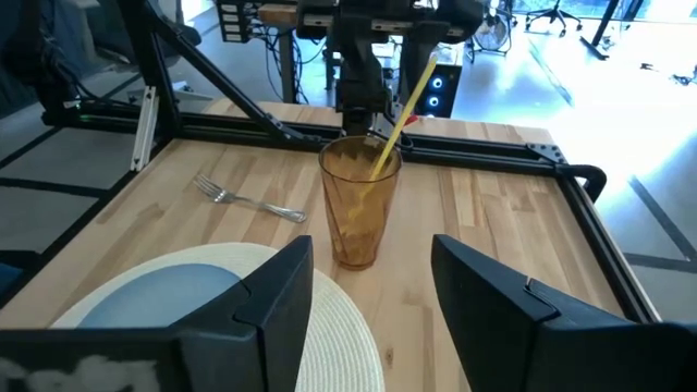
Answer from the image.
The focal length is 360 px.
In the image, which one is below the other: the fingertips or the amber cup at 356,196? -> the fingertips
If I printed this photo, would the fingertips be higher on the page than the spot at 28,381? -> yes
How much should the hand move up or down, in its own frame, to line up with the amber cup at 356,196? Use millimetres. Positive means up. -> -76
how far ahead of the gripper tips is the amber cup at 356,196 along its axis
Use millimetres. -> 250
